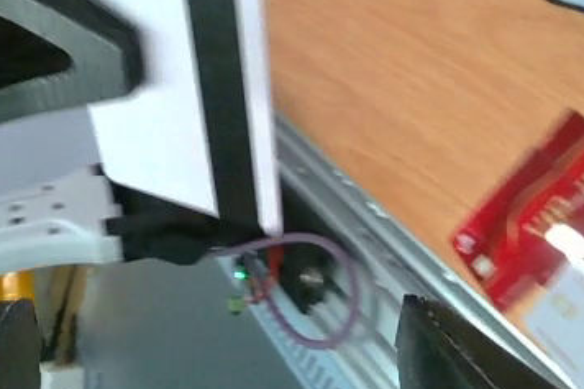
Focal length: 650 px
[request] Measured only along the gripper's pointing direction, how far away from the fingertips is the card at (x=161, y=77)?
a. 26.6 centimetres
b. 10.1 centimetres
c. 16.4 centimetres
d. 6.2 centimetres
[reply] d.
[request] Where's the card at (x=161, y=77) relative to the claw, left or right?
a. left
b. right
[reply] a.
